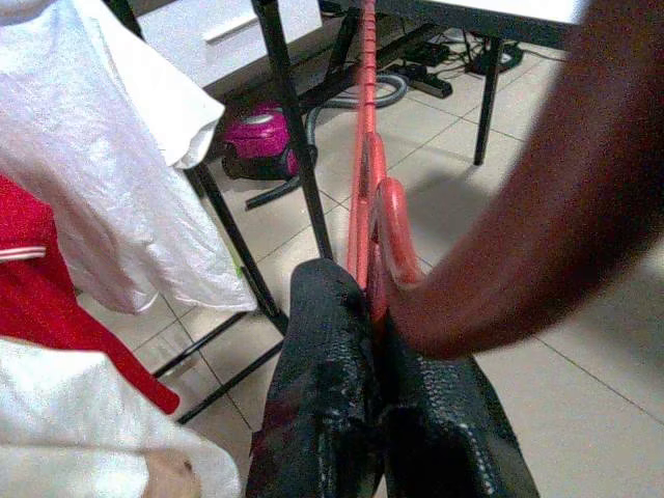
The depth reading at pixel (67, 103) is 44cm.
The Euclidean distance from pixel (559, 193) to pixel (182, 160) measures 51cm.
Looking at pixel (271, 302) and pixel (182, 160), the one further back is pixel (271, 302).
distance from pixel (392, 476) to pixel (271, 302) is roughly 91cm
